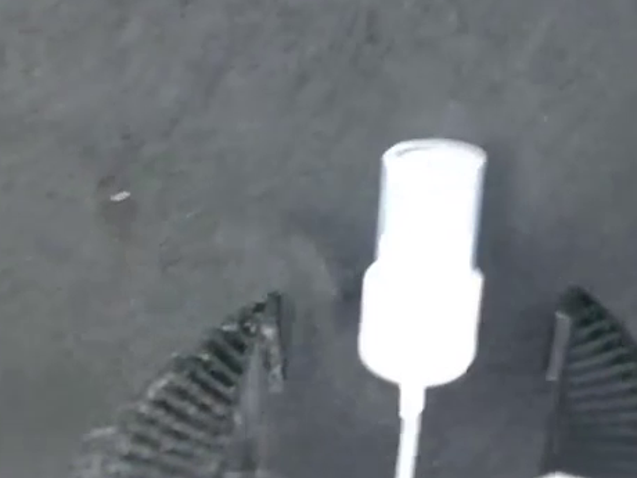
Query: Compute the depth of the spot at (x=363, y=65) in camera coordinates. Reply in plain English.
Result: Along the camera's viewing axis, the spot at (x=363, y=65) is 113 mm out.
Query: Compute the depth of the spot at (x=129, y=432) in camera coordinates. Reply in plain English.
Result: Along the camera's viewing axis, the spot at (x=129, y=432) is 93 mm out.
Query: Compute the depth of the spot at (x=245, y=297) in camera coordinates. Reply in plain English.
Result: Along the camera's viewing axis, the spot at (x=245, y=297) is 139 mm out.
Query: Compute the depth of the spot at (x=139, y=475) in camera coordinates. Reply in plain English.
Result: Along the camera's viewing axis, the spot at (x=139, y=475) is 87 mm out.
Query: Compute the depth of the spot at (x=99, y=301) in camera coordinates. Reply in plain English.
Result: Along the camera's viewing axis, the spot at (x=99, y=301) is 141 mm out.
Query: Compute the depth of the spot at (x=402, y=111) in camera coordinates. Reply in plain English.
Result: Along the camera's viewing axis, the spot at (x=402, y=111) is 117 mm out.
